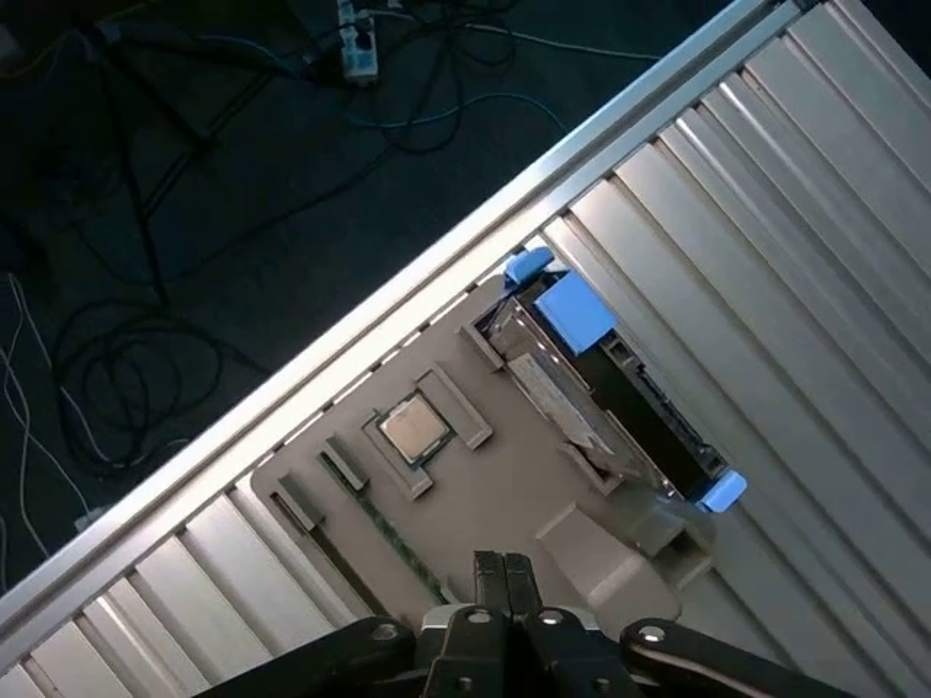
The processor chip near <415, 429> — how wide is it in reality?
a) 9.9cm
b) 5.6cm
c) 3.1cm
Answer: c) 3.1cm
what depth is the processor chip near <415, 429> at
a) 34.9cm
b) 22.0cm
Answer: a) 34.9cm
